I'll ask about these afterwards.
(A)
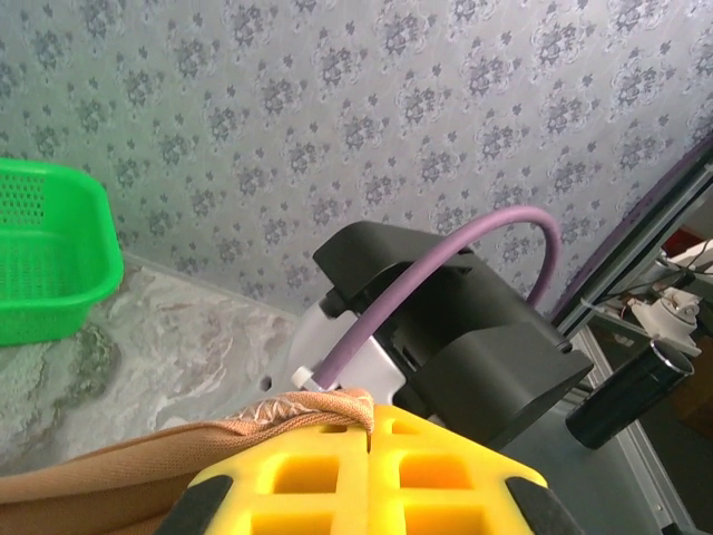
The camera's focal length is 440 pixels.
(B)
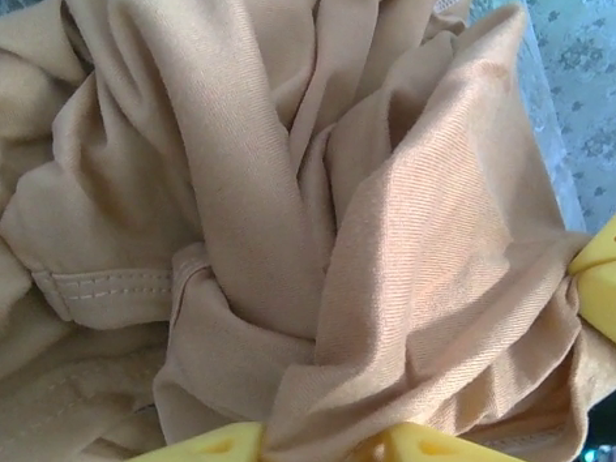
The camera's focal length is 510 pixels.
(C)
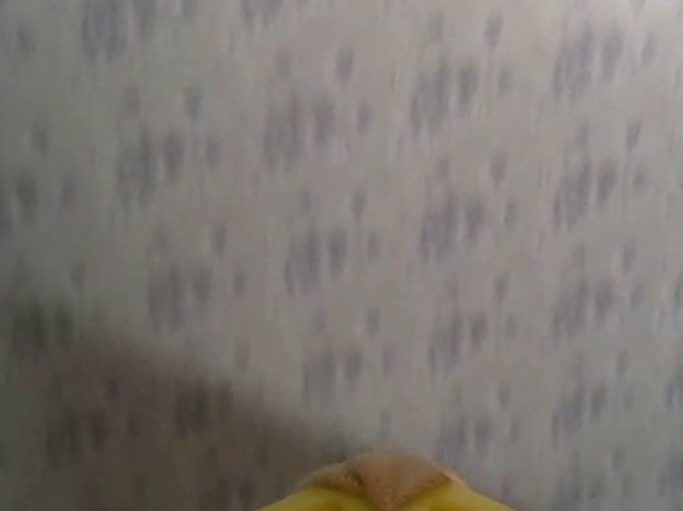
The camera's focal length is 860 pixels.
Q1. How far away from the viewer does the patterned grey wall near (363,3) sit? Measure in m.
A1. 0.464m

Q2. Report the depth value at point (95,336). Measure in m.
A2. 0.548m

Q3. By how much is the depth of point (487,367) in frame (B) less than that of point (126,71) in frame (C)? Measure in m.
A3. 0.364m

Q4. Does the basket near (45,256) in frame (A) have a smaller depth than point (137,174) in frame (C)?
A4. Nope

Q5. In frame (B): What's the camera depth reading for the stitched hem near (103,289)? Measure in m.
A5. 0.118m

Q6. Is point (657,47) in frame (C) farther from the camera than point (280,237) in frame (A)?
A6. Nope

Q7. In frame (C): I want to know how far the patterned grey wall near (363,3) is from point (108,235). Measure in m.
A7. 0.202m

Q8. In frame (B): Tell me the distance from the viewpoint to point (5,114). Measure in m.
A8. 0.117m

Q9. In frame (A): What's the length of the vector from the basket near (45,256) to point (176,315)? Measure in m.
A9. 0.186m

